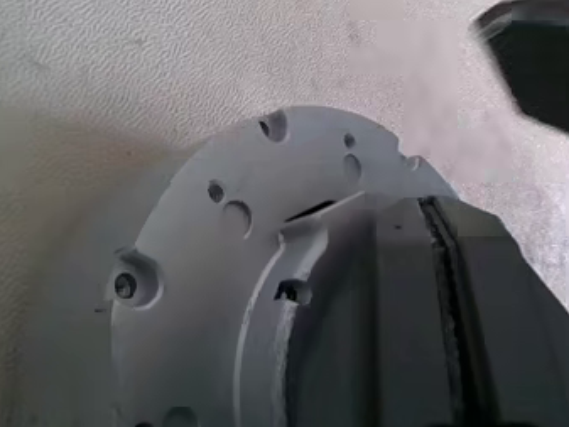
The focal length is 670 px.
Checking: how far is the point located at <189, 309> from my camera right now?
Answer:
9.1 cm
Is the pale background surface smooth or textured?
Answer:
Textured, with fine wrinkles
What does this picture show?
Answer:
A close-up wrist-camera view of a round grey plate with several holes and a dark grey angular part in front of it, over a pale textured surface.
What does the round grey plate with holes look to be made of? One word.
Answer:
Metal
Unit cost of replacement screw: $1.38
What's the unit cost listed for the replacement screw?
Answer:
$1.38 each
